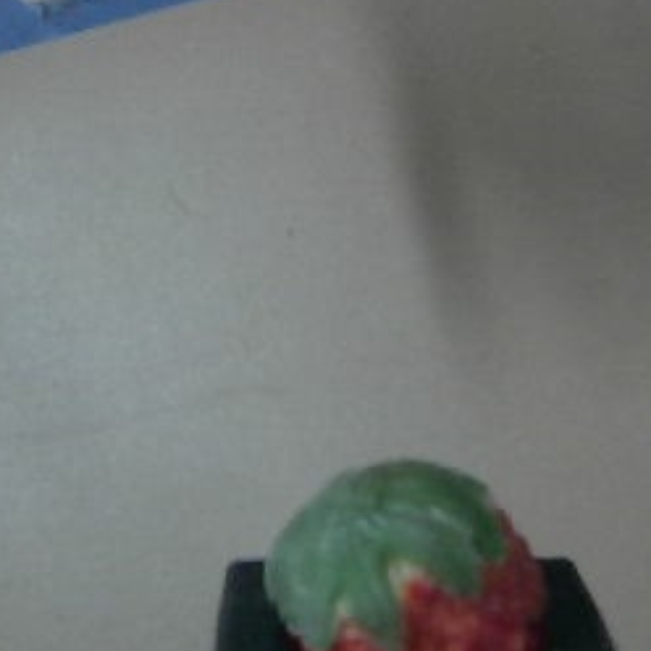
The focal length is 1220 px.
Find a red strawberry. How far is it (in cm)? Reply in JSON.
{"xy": [405, 586], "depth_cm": 12.7}
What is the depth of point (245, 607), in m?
0.14
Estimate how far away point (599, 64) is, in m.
0.21
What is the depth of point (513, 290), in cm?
21.6
